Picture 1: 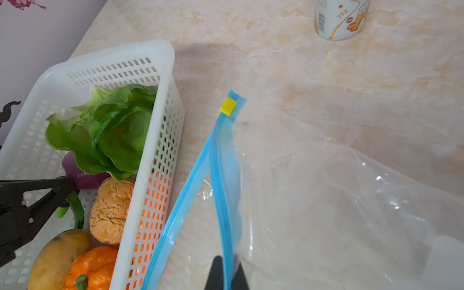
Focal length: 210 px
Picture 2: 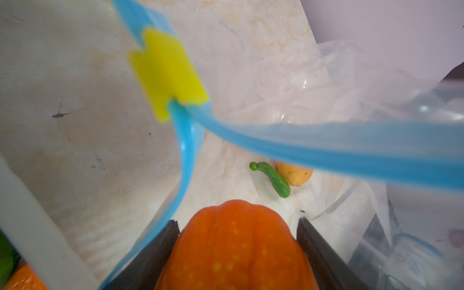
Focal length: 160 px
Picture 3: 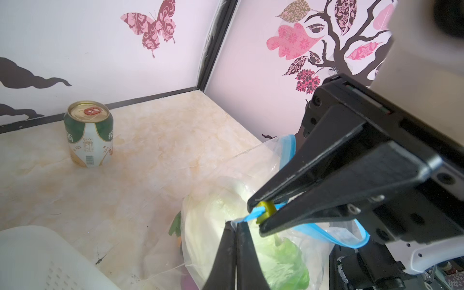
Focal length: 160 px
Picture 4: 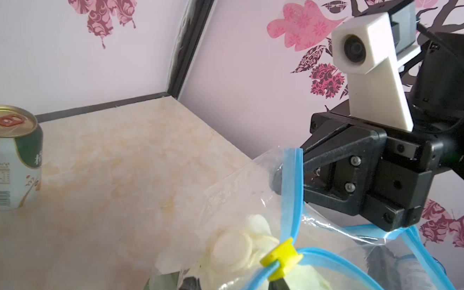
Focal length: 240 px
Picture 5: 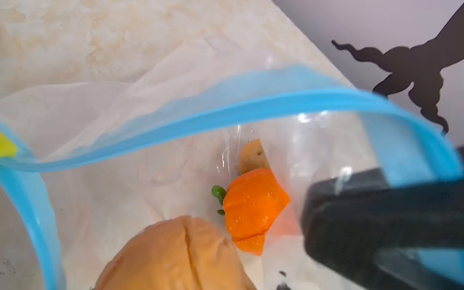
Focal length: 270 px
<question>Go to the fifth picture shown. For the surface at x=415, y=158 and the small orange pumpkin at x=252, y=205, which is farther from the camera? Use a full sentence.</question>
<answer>Measured from the camera, the farther of the surface at x=415, y=158 and the small orange pumpkin at x=252, y=205 is the small orange pumpkin at x=252, y=205.</answer>
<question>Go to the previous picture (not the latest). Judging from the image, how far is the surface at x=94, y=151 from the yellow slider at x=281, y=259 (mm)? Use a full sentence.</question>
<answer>The Euclidean distance from the surface at x=94, y=151 to the yellow slider at x=281, y=259 measures 447 mm.</answer>
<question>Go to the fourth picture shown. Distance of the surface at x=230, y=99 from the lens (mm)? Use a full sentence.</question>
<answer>The distance from the camera to the surface at x=230, y=99 is 742 mm.</answer>
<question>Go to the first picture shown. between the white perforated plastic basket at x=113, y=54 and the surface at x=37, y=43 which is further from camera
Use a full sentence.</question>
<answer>Given the white perforated plastic basket at x=113, y=54 and the surface at x=37, y=43, the farther one from the lens is the surface at x=37, y=43.</answer>
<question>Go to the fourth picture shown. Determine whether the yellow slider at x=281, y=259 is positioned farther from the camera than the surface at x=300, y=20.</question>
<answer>no</answer>
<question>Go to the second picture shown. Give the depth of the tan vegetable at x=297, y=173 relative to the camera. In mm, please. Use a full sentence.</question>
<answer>Judging by eye, the tan vegetable at x=297, y=173 is 255 mm from the camera.</answer>
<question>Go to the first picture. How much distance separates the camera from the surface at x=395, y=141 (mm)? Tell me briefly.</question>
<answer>The depth of the surface at x=395, y=141 is 242 mm.</answer>
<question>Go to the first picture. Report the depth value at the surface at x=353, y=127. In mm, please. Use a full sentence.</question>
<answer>The estimated depth of the surface at x=353, y=127 from the camera is 261 mm.</answer>
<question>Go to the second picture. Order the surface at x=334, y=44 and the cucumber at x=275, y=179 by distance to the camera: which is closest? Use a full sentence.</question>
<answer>Measured from the camera, the closer of the surface at x=334, y=44 and the cucumber at x=275, y=179 is the cucumber at x=275, y=179.</answer>
